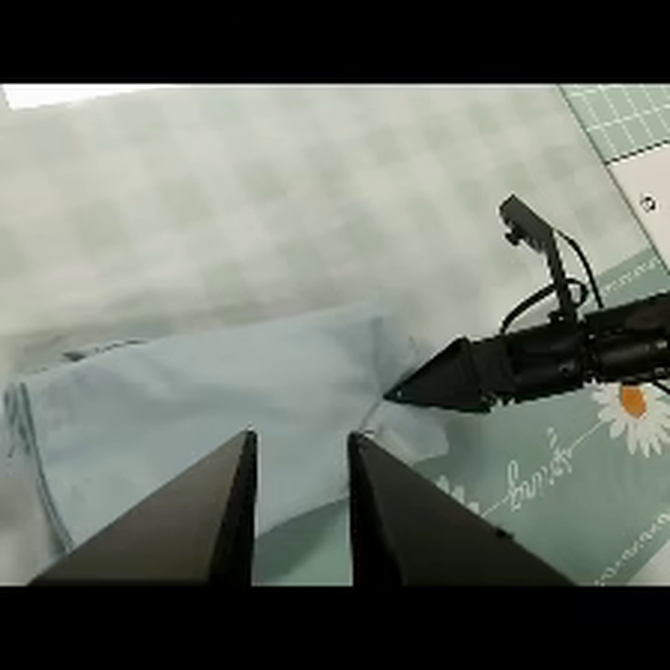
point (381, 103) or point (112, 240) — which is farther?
point (381, 103)

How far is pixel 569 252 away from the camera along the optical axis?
79.8 centimetres

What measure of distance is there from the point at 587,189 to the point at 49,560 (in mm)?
709

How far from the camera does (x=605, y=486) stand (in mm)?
705

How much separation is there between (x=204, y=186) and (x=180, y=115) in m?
0.069

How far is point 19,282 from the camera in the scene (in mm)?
499

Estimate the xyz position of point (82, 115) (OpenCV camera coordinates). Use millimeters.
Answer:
(-181, -182, 566)

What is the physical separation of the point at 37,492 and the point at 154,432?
87mm

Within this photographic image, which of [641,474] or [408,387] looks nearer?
[408,387]

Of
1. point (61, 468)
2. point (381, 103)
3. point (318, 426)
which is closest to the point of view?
point (61, 468)

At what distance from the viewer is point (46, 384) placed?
0.486 m

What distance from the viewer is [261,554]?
1.700 feet

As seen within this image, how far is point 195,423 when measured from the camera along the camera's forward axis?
527 mm

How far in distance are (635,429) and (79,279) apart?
57.5cm

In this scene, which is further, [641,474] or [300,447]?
[641,474]

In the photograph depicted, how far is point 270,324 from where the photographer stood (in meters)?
0.584

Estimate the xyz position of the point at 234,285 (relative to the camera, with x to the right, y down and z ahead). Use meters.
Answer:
(-0.062, -0.049, 0.580)

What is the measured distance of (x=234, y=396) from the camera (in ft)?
1.801

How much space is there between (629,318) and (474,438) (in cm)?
19.5

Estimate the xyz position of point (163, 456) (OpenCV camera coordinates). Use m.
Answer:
(-0.105, 0.078, 0.508)

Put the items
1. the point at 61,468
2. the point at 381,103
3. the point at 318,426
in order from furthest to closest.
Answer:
the point at 381,103
the point at 318,426
the point at 61,468

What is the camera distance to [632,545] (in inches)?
27.34

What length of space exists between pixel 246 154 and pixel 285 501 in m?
0.300
